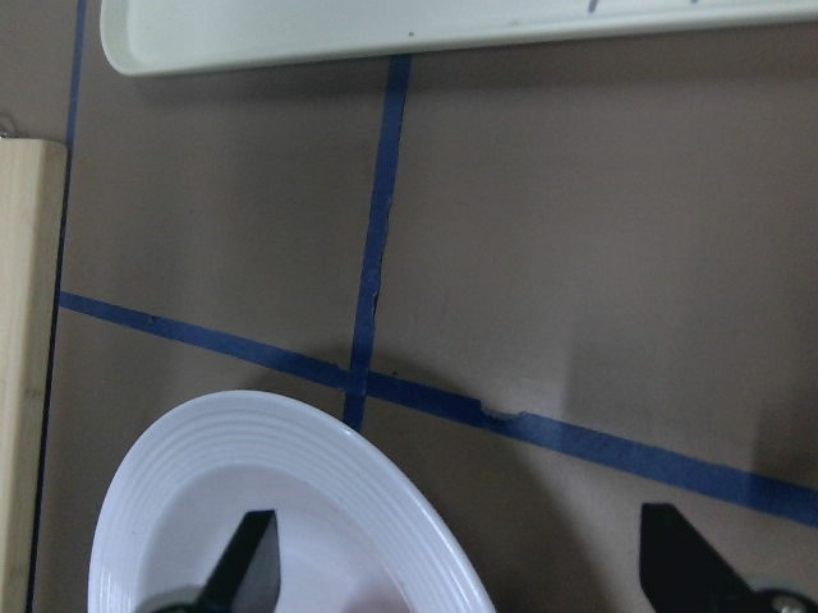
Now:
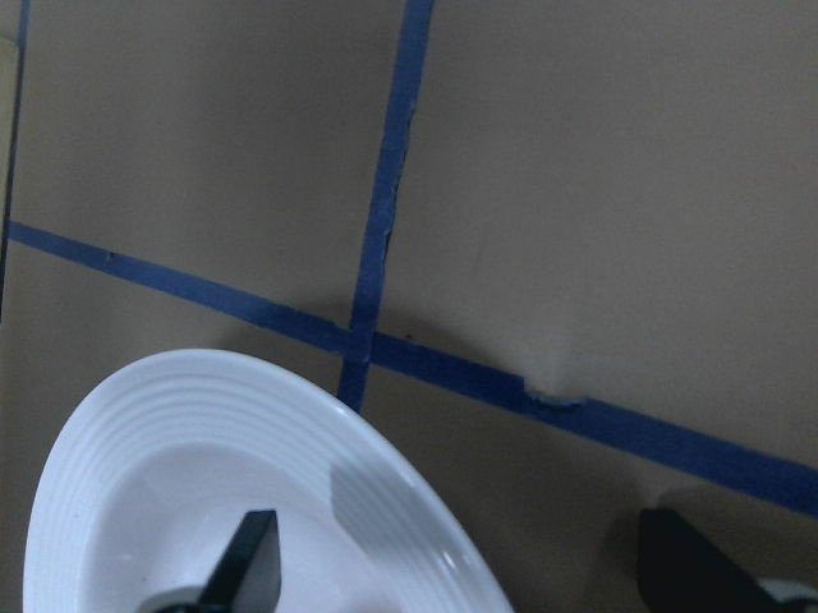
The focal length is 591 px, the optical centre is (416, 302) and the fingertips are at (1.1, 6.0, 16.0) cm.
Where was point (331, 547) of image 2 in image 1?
[344, 543]
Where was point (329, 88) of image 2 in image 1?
[325, 186]
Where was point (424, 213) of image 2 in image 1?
[402, 280]
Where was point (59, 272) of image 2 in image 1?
[106, 333]
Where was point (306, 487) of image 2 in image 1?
[322, 492]
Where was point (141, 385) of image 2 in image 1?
[186, 422]
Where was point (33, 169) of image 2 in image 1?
[81, 247]
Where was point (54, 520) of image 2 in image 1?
[114, 538]
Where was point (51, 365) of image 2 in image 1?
[102, 412]
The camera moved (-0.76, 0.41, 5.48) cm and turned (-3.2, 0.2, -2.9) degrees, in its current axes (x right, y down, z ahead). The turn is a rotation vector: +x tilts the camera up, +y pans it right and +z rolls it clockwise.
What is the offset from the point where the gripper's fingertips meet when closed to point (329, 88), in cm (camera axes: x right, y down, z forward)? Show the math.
In image 1: (325, 186)
Lens distortion: small
With the camera's turn undone = (325, 186) rotated by (3.2, -0.2, 2.9) degrees = (329, 147)
Shift in y = 147 - 88 = 59 px
Pixels from centre = 147 - 302 = -155 px
Depth = (focal length * move down - pixels from centre * move ahead) / shift = (591 * 0.41 - (-155) * 5.48) / 59 = (242.31 - (-849.4)) / 59 = 1091.71 / 59 = 18.5 cm
Right of the camera = (x - centre x) * depth / focal length = (329 - 416) * 18.5 / 591 = -2.7 cm
Down from the camera = (y - centre y) * depth / focal length = (88 - 302) * 18.5 / 591 = -6.7 cm
From the fingertips = (right, down, depth) - fingertips = (-2.7, -6.7, 18.5) - (1.1, 6.0, 16.0) = (-3.8, -12.7, 2.5) cm
Between the fingers? no
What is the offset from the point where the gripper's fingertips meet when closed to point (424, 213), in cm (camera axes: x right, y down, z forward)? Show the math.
In image 1: (402, 280)
Lens distortion: small
With the camera's turn undone = (402, 280) rotated by (3.2, -0.2, 2.9) degrees = (402, 246)
Shift in y = 246 - 213 = 33 px
Pixels from centre = 246 - 302 = -56 px
Depth = (focal length * move down - pixels from centre * move ahead) / shift = (591 * 0.41 - (-56) * 5.48) / 33 = (242.31 - (-306.88)) / 33 = 549.19 / 33 = 16.6 cm
Right of the camera = (x - centre x) * depth / focal length = (424 - 416) * 16.6 / 591 = 0.2 cm
Down from the camera = (y - centre y) * depth / focal length = (213 - 302) * 16.6 / 591 = -2.5 cm
From the fingertips = (right, down, depth) - fingertips = (0.2, -2.5, 16.6) - (1.1, 6.0, 16.0) = (-0.9, -8.5, 0.6) cm
Between the fingers? no
